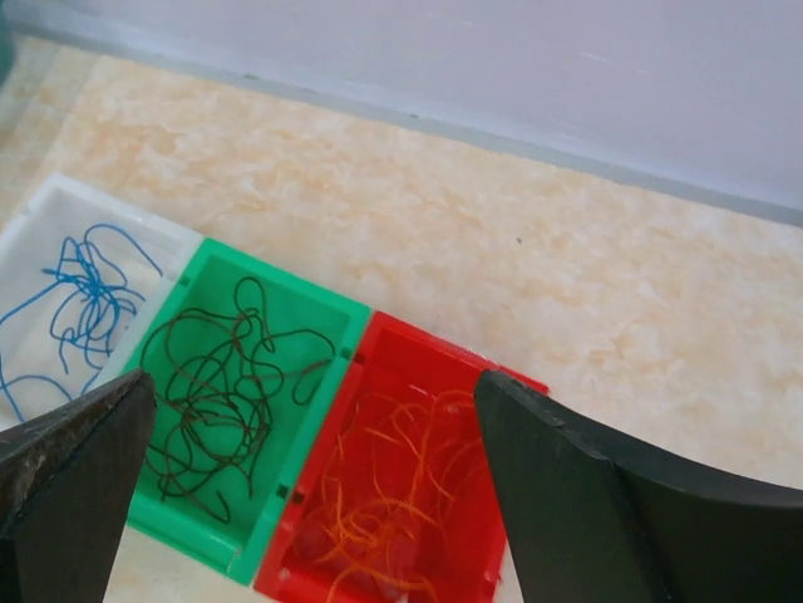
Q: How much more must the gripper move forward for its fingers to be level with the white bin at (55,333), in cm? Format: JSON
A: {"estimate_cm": 16.5}
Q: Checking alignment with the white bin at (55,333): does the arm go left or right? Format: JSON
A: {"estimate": "left"}
